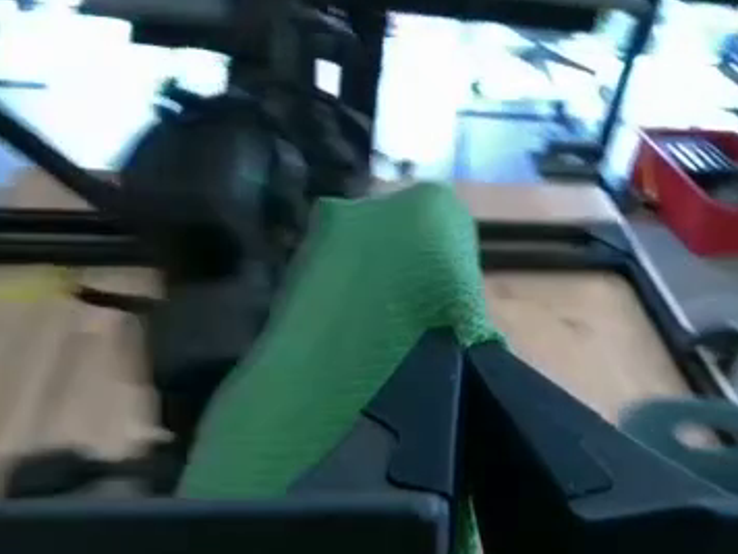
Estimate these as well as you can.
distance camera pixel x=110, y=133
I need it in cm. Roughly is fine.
238 centimeters.

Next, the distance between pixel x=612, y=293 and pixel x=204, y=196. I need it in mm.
562 millimeters.

